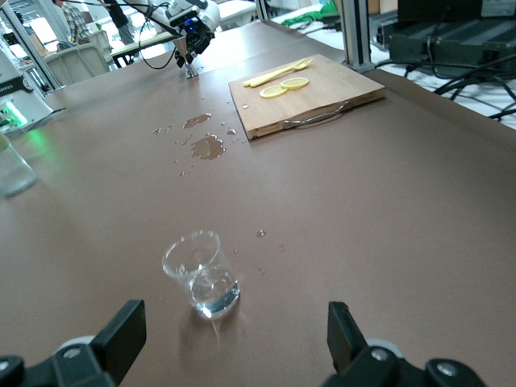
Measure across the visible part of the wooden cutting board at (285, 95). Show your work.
True size ≈ 24.0 cm
Edge pixels: (237, 111), (358, 73)
Size in pixels = sqrt((358 - 237)^2 + (111 - 73)^2) = 127 px
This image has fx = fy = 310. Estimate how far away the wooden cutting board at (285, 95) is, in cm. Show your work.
Depth = focal length * true size / size in pixels = 310 * 24.0 / 127 = 58.6 cm
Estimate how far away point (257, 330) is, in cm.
24.2
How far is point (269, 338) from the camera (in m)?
0.23
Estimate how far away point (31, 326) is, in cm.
31.0
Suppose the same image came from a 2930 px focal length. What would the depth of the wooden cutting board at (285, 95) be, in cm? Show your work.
Depth = focal length * true size / size in pixels = 2930 * 24.0 / 127 = 553.7 cm
